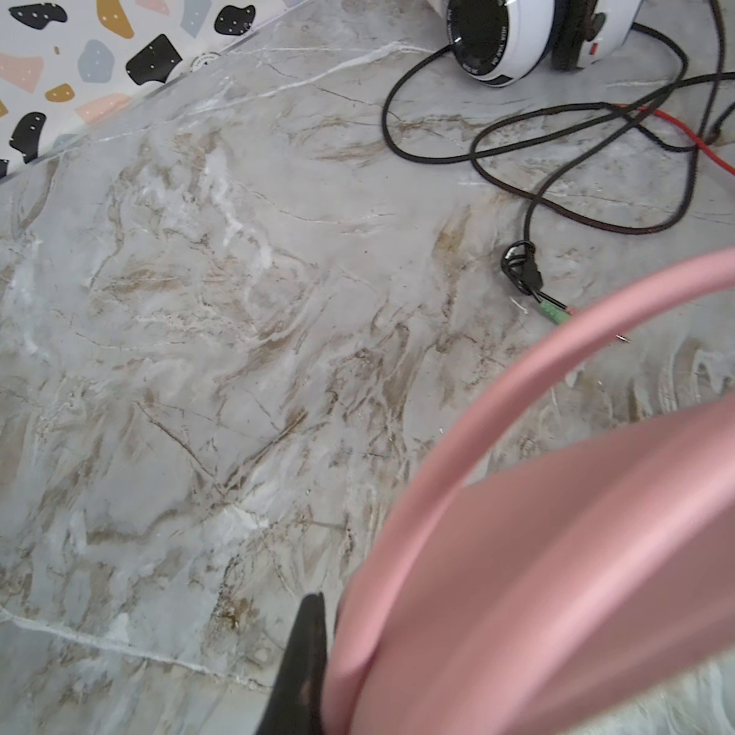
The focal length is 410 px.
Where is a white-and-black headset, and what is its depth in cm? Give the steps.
Position in the image: (502, 34)
Edges: (451, 43), (622, 43)
Size in the image = 622 - 451 = 171 px
Actual size ~ 13.5 cm
Distance from the camera = focal length * actual size / size in the image = 410 * 13.5 / 171 = 32.4 cm
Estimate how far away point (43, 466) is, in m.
0.324
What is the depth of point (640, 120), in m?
0.351
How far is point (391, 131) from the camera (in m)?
0.381
